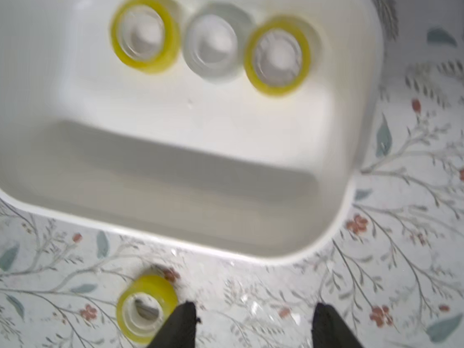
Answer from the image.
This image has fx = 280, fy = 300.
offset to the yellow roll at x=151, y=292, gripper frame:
9 centimetres to the left, 11 centimetres down and 10 centimetres forward
